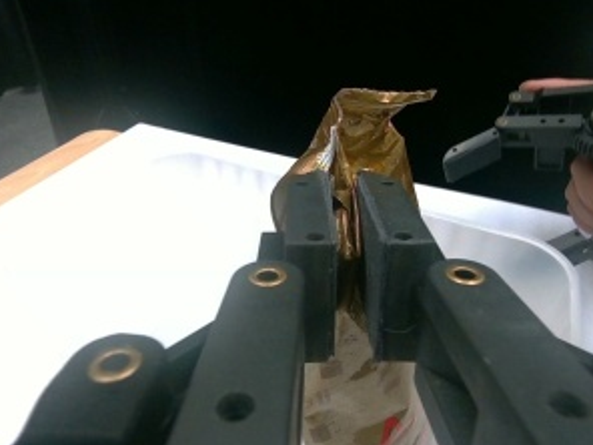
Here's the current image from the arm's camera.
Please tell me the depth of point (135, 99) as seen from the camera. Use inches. 53.4 inches
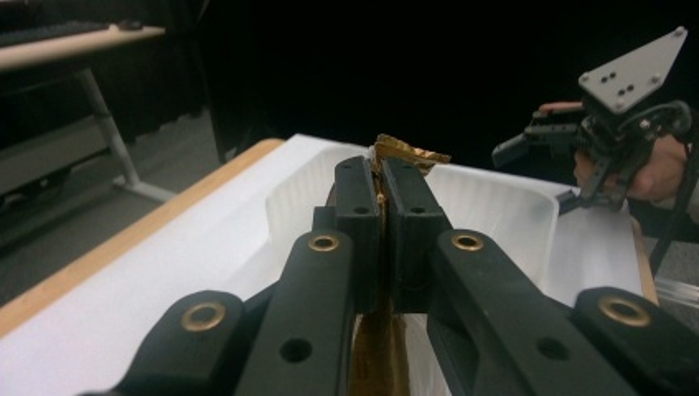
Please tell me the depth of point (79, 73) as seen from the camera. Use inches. 56.4 inches
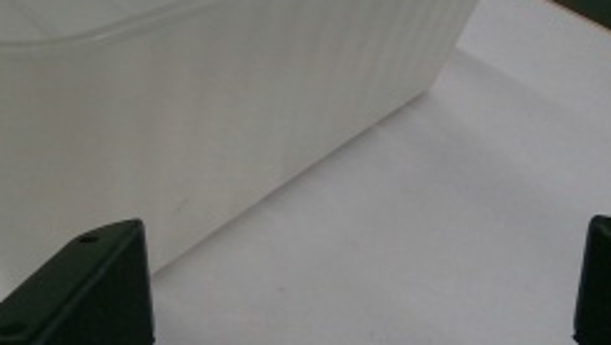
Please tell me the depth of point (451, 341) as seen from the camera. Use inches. 7.3 inches
